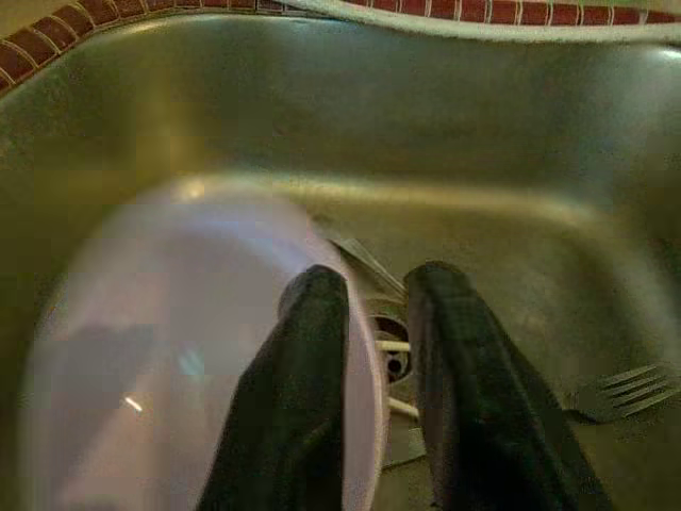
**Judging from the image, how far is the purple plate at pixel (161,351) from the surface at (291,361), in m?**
Approx. 0.138 m.

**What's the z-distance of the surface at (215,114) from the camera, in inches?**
Approx. 12.3 in.

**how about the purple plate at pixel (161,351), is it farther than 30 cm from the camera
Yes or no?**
No.

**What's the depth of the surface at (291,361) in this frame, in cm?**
Approx. 6.6 cm.

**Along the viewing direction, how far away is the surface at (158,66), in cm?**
Approx. 27.9 cm.

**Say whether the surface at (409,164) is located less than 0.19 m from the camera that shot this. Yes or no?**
No.

